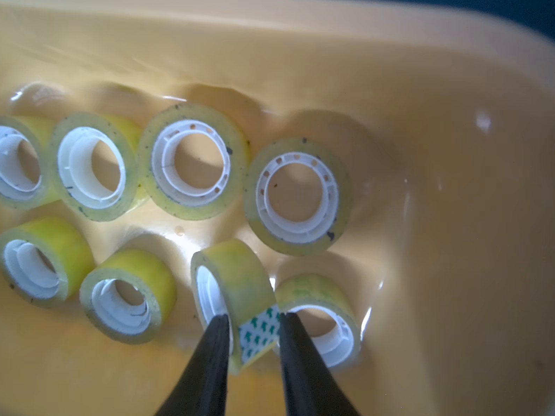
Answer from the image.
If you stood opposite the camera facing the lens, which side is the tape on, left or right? Right.
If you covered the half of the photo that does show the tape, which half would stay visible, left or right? Right.
